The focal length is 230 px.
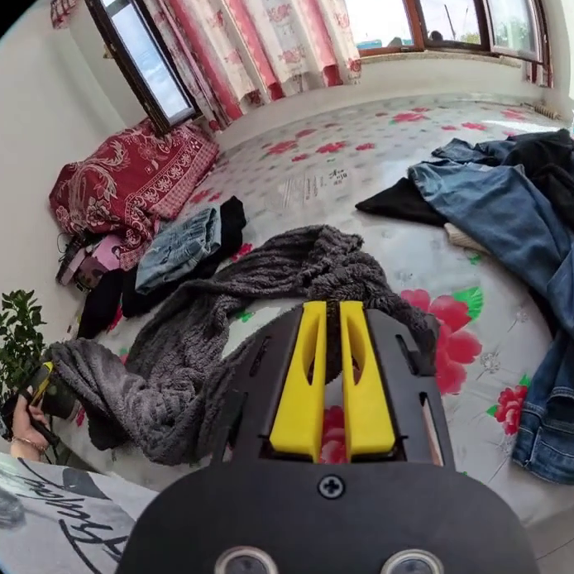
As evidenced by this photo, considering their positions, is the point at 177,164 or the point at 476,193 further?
the point at 177,164

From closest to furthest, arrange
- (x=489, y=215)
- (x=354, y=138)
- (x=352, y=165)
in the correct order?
(x=489, y=215)
(x=352, y=165)
(x=354, y=138)

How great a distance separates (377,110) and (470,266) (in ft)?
5.273

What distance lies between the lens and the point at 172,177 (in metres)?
1.418

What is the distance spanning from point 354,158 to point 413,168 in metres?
0.391

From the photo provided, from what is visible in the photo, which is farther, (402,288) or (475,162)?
(475,162)

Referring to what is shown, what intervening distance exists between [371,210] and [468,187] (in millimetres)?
298

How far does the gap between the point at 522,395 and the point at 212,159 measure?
217.7cm

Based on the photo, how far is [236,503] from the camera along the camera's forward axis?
0.128ft

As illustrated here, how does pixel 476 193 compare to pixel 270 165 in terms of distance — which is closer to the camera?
pixel 476 193

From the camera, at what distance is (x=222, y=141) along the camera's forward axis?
173.9cm

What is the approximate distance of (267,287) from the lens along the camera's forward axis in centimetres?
59.8

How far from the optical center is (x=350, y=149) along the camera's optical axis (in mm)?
1024

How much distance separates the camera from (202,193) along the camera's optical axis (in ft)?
4.685

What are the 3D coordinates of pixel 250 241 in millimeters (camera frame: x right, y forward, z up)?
(-132, 815, 159)

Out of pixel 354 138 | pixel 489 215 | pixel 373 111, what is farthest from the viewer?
pixel 373 111

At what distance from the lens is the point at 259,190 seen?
107.7 cm

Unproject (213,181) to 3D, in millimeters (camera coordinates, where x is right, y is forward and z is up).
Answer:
(-513, 1486, 717)

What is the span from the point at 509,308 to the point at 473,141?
964 mm

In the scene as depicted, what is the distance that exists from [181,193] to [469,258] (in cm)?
163.2

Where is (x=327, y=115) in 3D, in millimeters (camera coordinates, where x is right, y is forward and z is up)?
(267, 1539, 1354)

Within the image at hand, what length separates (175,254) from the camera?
0.768 m

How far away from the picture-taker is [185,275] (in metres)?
0.769
